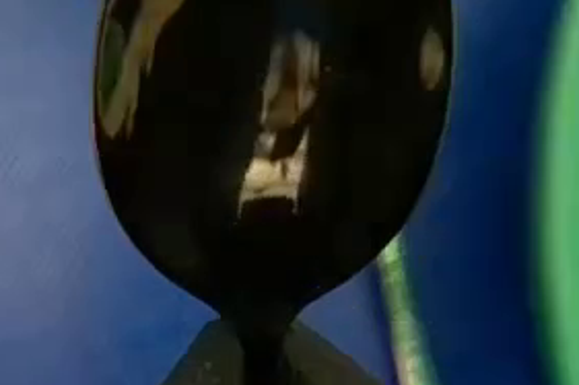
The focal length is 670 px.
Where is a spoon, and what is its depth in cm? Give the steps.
Position in the image: (277, 54)
Edge pixels: (97, 143), (437, 143)
Span in the image = 437 − 97 = 340 px
Physical span ≈ 4.8 cm
Depth = focal length × physical span ÷ span in the image = 670 × 4.8 ÷ 340 = 9.5 cm
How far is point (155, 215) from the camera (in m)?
0.096
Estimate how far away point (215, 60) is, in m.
0.088
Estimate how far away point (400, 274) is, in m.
0.151
